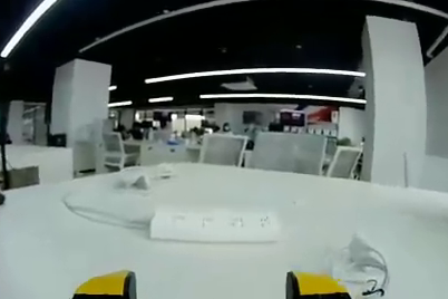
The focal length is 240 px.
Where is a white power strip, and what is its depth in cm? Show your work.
Location: (172, 223)
Edges: (150, 224), (280, 227)
Span in the image = √((280 - 150)² + (227 - 224)²) = 130 px
Real span ≈ 19.7 cm
Depth = focal length × real span / span in the image = 240 × 19.7 / 130 = 36.4 cm
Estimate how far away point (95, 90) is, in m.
4.411
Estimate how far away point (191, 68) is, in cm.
440.9
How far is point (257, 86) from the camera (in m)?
4.385
